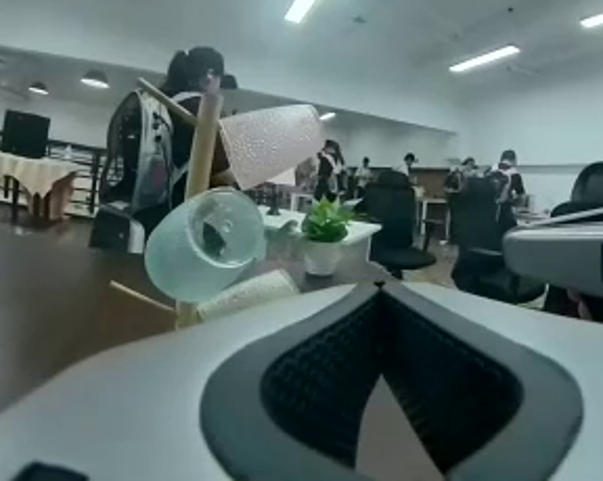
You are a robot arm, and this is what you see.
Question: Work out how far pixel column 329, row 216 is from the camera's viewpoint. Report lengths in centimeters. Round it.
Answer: 88 centimeters

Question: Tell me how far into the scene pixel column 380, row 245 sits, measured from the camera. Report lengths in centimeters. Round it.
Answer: 274 centimeters

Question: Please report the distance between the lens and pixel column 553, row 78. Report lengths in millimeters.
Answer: 3397 millimeters

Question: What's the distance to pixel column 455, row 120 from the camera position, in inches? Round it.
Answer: 211 inches

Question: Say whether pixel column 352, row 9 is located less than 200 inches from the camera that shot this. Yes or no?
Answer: Yes

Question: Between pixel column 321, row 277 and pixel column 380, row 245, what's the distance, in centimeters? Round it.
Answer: 193 centimeters

